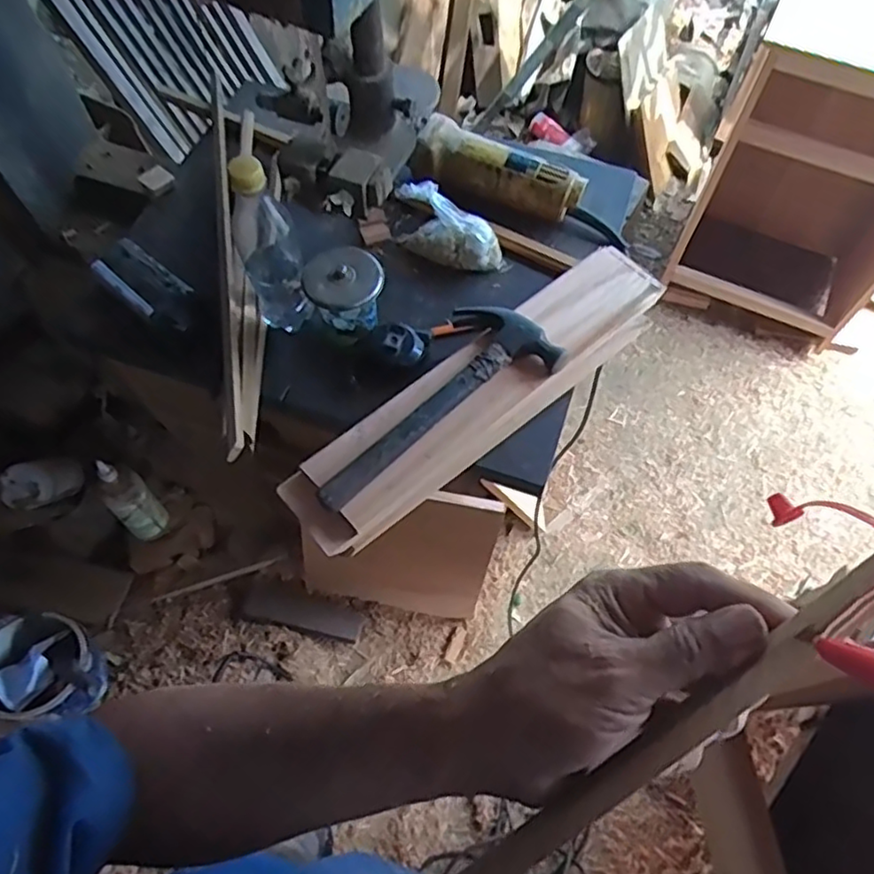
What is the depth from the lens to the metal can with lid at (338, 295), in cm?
67.6
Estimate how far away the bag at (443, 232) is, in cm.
74.8
